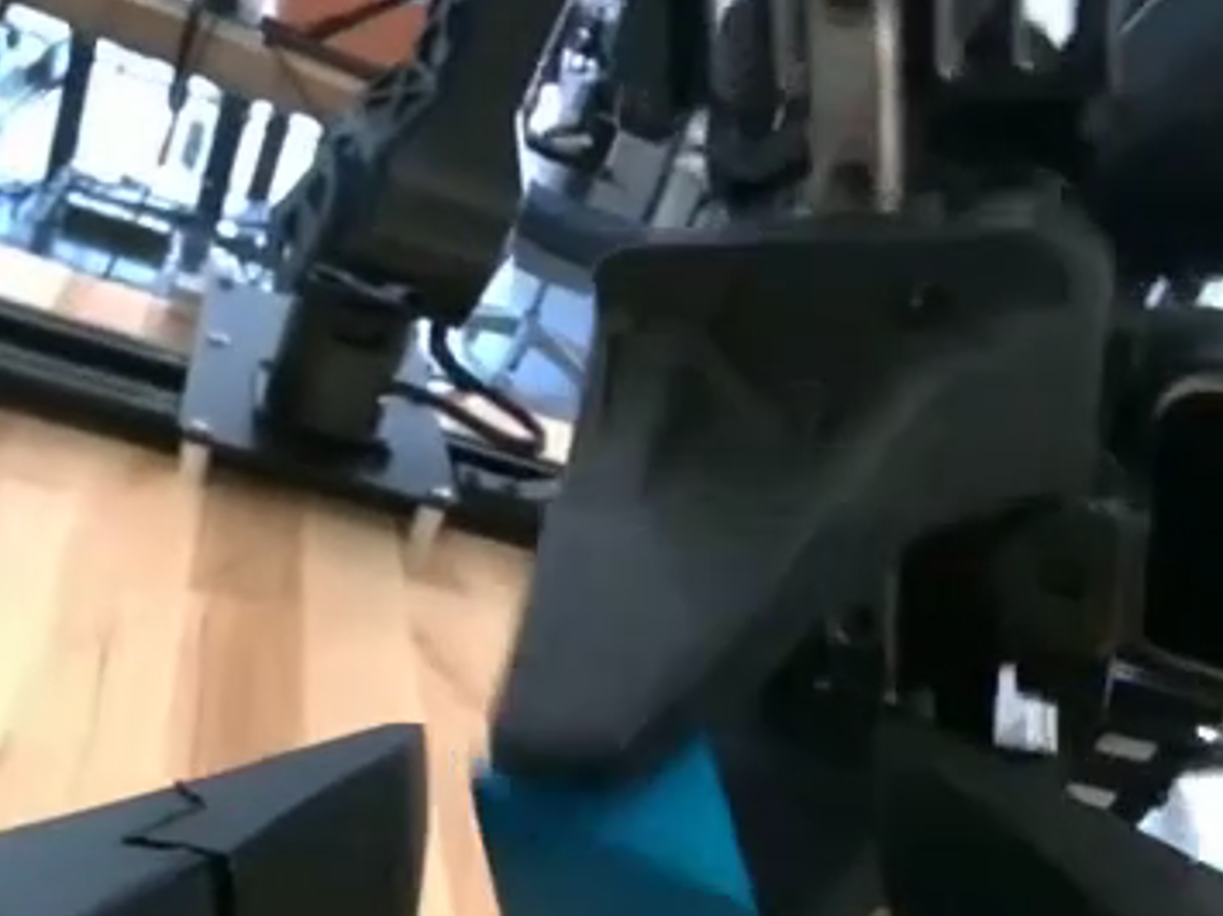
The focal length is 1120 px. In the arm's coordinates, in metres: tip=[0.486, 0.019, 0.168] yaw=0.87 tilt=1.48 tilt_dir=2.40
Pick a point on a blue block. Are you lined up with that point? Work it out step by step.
Blue block: pixel (635, 910)
Spot straight below the gripper: (652, 777)
Error right in the image ≈ -0.004 m
Error up in the image ≈ -0.024 m
Image right, in the arm's axes = (cos(yaw), sin(yaw)) = (cos(0.87), sin(0.87)) = (0.645, 0.764)
Image up, in the arm's axes = (-sin(yaw), cos(yaw)) = (-0.764, 0.645)
Move = error right × image right + error up × image up = -0.004 × (0.645, 0.764) + (-0.024) × (-0.764, 0.645) = (0.016, -0.019) m
Target = tip + move = (0.486, 0.019) + (0.016, -0.019) = (0.502, 0.000) m
Length of the move = √(0.016² + (-0.019)²) = 0.025 m
Lined up (within 0.02 m)? 0.025 ≥ 0.02, so no
